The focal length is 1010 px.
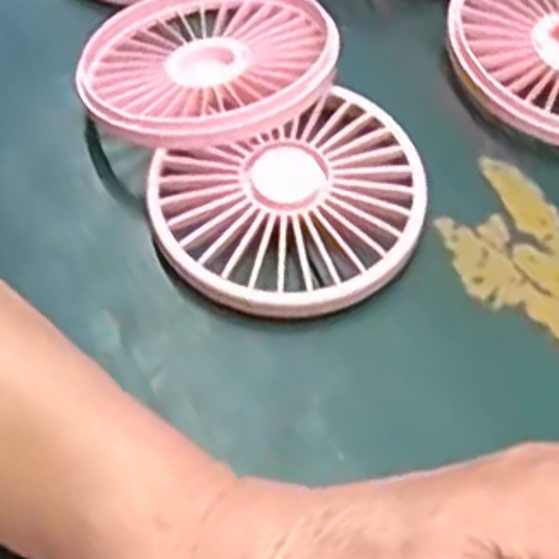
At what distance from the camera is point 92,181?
1.090ft

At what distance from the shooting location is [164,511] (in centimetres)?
20.1

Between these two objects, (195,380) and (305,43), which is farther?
(305,43)

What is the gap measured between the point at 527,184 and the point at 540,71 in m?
0.047

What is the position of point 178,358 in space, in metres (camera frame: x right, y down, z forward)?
(-0.031, 0.024, 0.307)

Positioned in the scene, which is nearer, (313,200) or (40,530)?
(40,530)

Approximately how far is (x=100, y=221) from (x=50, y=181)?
0.082 ft

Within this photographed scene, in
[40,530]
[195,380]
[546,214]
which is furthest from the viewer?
[546,214]

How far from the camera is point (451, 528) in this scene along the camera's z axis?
0.179 meters

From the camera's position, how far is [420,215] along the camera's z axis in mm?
324

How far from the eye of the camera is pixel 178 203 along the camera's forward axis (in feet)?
1.048

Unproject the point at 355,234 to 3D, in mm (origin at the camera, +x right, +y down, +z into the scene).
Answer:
(23, -14, 318)

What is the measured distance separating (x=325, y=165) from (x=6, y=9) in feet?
0.483

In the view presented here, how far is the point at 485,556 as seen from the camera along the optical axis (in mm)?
176

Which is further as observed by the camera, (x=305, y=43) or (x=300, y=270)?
(x=305, y=43)

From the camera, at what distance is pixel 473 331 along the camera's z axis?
0.315 meters

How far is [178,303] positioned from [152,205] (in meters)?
0.033

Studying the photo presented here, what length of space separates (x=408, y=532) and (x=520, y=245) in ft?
0.554

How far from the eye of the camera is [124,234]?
0.323 meters

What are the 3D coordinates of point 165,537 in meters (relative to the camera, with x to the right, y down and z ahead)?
(-0.022, 0.050, 0.199)

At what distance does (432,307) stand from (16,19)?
191 millimetres

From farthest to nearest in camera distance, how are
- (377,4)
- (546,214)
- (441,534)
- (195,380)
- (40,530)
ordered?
1. (377,4)
2. (546,214)
3. (195,380)
4. (40,530)
5. (441,534)

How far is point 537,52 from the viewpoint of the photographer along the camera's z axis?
36.2cm
